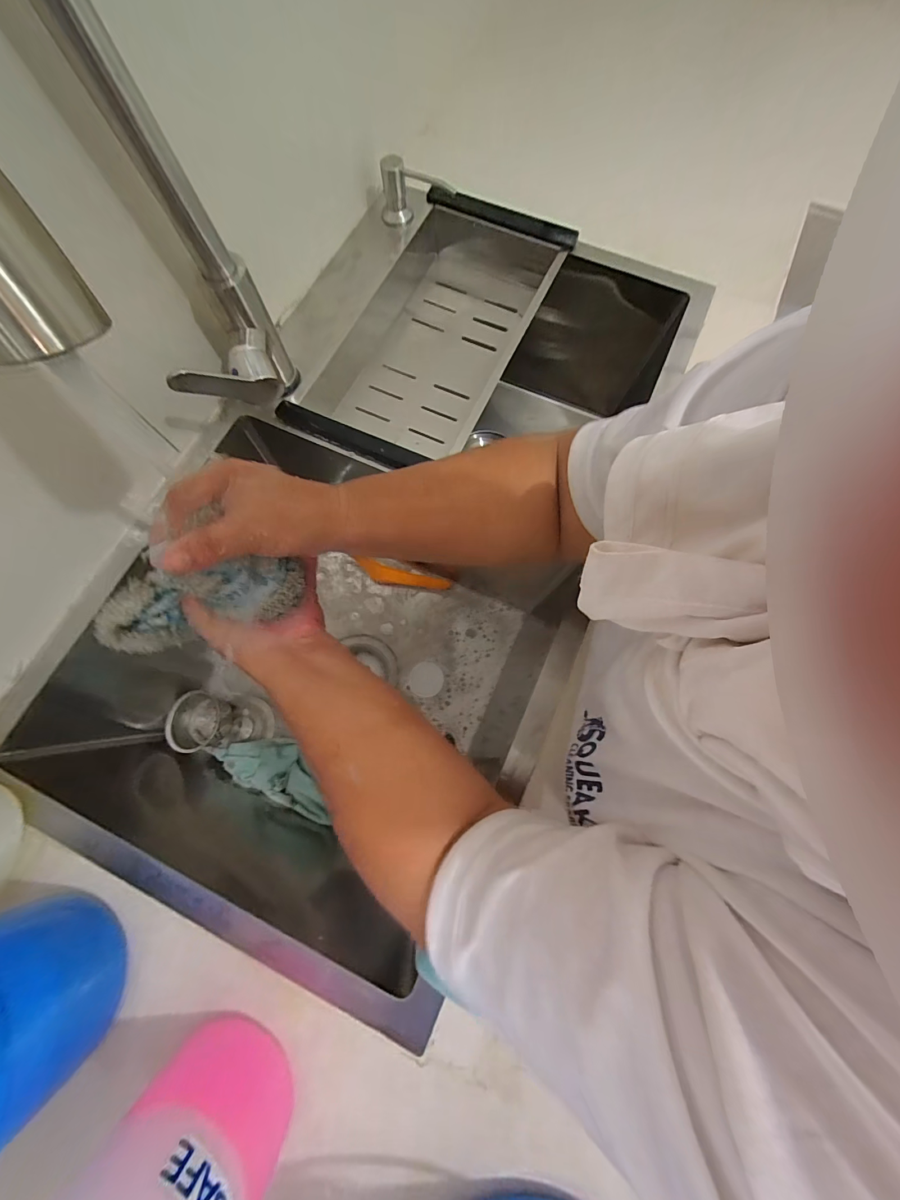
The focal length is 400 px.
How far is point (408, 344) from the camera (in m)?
0.455
